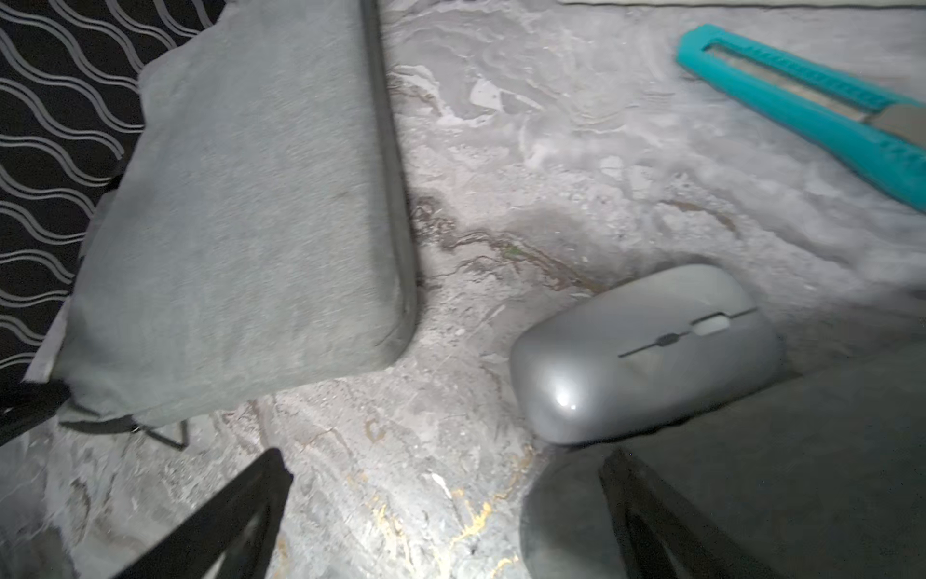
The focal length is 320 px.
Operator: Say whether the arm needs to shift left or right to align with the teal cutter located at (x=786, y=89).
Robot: Right.
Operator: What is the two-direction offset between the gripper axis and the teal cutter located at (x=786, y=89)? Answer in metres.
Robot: 0.165 m right, 0.098 m up.
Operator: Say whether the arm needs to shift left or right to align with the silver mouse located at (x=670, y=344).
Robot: Right.
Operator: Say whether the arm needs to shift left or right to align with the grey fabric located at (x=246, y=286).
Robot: Left.
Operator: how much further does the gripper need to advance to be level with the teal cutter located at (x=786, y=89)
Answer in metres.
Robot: 0.125 m.
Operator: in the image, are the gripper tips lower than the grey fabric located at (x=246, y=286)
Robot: Yes.
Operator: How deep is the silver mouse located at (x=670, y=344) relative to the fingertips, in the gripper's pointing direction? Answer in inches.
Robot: 2.0 in.
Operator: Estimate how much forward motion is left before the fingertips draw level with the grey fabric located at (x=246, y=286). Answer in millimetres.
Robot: 139 mm.
